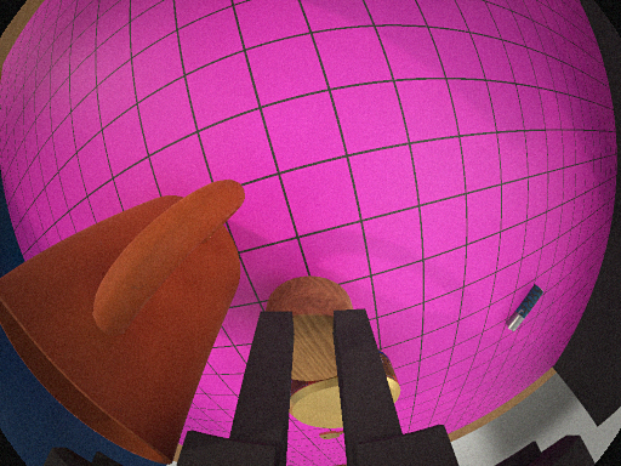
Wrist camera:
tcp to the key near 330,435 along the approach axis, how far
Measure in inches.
About 1.2 inches along the axis.
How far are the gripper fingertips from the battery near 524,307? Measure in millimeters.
Approximately 214 millimeters.
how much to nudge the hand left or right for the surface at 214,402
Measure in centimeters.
That's 10.4 centimeters left.
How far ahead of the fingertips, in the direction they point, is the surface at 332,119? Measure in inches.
Approx. 1.5 inches.
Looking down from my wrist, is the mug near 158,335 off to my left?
Yes
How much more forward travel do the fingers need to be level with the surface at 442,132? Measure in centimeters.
4.0 centimeters in the pointing direction.
